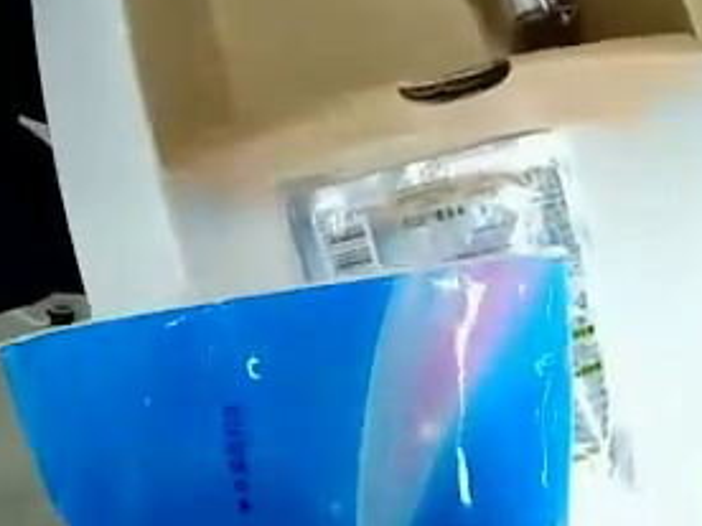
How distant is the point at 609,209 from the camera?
0.210 meters

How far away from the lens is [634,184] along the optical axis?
0.209m

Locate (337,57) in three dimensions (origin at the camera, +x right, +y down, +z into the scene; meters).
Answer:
(-0.005, -0.087, 0.215)

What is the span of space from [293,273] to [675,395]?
0.596ft

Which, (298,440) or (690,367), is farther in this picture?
(690,367)

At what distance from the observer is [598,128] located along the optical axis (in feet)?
0.690

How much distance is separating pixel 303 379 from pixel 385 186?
162mm

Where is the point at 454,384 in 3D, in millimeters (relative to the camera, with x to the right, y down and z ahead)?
(13, 15, 63)

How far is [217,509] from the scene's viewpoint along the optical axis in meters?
0.063

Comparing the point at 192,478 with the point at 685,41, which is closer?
the point at 192,478

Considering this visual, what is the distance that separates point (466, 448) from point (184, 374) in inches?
1.45

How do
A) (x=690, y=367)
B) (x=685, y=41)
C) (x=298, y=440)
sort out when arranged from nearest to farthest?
(x=298, y=440) → (x=685, y=41) → (x=690, y=367)

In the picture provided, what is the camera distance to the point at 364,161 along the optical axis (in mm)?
215

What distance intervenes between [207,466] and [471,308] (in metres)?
0.039

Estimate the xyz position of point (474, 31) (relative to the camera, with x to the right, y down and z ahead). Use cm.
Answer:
(5.3, -9.9, 20.9)

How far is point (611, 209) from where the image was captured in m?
0.210

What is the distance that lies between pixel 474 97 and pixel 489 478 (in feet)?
0.345

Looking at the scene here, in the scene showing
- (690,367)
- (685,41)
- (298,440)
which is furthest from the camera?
(690,367)

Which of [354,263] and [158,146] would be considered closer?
[158,146]

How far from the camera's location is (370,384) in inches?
2.47

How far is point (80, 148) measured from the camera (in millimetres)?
229

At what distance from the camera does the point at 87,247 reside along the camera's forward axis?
229 millimetres

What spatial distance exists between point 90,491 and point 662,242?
231 millimetres
